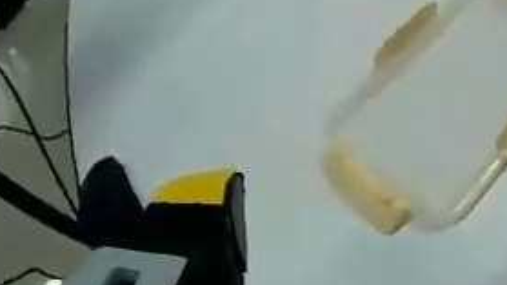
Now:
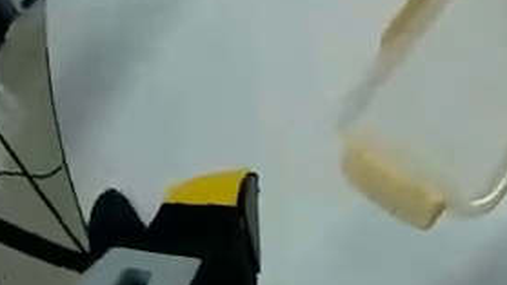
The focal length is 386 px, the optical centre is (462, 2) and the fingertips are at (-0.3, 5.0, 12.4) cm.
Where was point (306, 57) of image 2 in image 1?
[307, 65]
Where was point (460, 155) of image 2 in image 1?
[433, 171]
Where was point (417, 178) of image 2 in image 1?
[388, 186]
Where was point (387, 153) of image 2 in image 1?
[365, 161]
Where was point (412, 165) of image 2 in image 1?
[386, 173]
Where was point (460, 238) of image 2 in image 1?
[427, 249]
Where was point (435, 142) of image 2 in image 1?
[411, 156]
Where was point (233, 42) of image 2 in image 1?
[242, 44]
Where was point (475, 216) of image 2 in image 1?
[439, 230]
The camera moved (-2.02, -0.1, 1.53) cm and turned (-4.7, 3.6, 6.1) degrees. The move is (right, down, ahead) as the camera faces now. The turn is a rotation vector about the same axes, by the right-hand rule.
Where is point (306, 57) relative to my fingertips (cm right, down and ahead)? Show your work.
In image 1: (307, 65)
Lens distortion: noticeable, but triangulation still works here
Without the rotation = (307, 65) rotated by (4.7, -3.6, -6.1) degrees = (286, 52)
Disparity in x = 286 - 306 = -20 px
Pixels from centre = 286 - 462 = -176 px
Depth = (focal length · move right - pixels from centre · move ahead) / disparity = (386 · (-2.02) - (-176) · 1.53) / (-20) = (-779.72 - (-269.28)) / (-20) = -510.44 / (-20) = 25.5 cm
Right of the camera ≈ -11.1 cm
Down from the camera ≈ 3.9 cm
Offset = (right, down, depth) - fingertips = (-11.1, 3.9, 25.5) - (-0.3, 5.0, 12.4) = (-10.8, -1.1, 13.1) cm
Between the fingers? no
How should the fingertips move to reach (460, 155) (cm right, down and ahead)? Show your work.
In image 1: (433, 171)
Lens distortion: noticeable, but triangulation still works here
Without the rotation = (433, 171) rotated by (4.7, -3.6, -6.1) degrees = (426, 139)
Disparity in x = 426 - 460 = -34 px
Pixels from centre = 426 - 462 = -36 px
Depth = (focal length · move right - pixels from centre · move ahead) / disparity = (386 · (-2.02) - (-36) · 1.53) / (-34) = (-779.72 - (-55.08)) / (-34) = -724.64 / (-34) = 21.3 cm
Right of the camera ≈ -0.1 cm
Down from the camera ≈ 8.9 cm
Offset = (right, down, depth) - fingertips = (-0.1, 8.9, 21.3) - (-0.3, 5.0, 12.4) = (0.2, 3.9, 8.9) cm
Between the fingers? no
